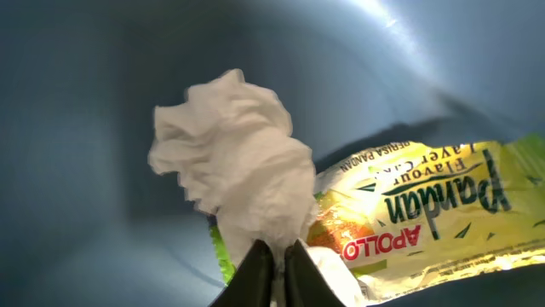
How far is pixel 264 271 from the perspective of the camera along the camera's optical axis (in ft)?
0.230

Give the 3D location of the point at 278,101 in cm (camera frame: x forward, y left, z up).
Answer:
(11.7, -0.1, 2.2)

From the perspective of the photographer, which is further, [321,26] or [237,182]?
[321,26]

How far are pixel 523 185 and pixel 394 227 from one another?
6.1 cm

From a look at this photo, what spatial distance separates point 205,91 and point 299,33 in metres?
0.047

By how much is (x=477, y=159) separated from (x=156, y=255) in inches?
5.75

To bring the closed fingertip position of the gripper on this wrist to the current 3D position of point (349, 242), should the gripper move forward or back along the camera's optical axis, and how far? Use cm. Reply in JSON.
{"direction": "forward", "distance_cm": 1.8}

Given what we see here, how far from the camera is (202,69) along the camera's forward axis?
0.367 feet

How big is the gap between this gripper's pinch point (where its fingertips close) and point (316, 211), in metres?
0.026

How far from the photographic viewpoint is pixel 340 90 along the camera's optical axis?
123 millimetres

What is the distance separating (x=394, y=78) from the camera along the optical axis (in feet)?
0.415

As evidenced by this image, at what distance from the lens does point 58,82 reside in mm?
103

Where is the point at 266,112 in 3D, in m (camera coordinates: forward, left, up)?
(0.112, 0.003, 0.017)

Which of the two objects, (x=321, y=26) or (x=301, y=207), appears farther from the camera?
(x=321, y=26)

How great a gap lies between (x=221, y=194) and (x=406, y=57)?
0.103 m

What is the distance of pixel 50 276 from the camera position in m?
0.107

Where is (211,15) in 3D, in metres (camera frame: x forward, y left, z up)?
(0.110, 0.025, 0.055)

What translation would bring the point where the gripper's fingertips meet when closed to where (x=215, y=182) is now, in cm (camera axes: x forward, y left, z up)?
(0.8, 2.1, 2.3)

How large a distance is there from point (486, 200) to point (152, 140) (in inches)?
5.64

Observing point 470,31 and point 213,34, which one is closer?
point 213,34

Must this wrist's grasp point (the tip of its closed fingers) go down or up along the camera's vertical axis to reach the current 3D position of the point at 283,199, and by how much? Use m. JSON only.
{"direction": "up", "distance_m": 0.018}

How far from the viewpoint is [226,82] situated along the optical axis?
110mm

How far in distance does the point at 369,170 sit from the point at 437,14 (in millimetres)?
82

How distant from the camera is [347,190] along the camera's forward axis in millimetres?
115

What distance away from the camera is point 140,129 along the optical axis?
11.0 centimetres
